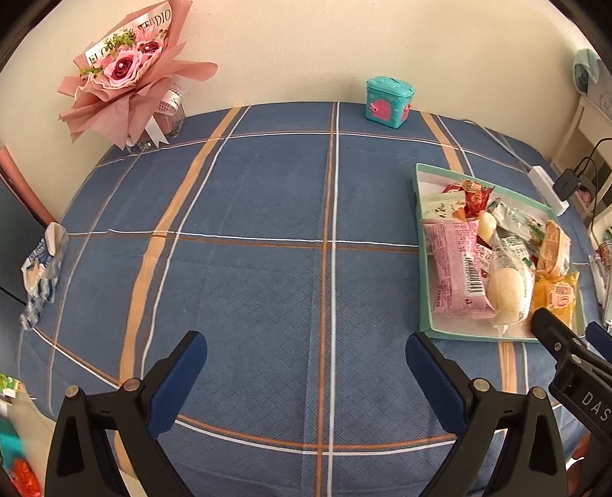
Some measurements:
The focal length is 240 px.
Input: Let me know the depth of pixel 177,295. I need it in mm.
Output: 245 mm
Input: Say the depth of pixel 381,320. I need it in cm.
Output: 22.0 cm
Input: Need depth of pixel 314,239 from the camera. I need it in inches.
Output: 10.9 in
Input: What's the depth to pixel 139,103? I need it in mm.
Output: 309 mm
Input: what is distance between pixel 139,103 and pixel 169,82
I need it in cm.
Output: 9.1 cm
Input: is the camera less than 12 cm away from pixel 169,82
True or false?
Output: false
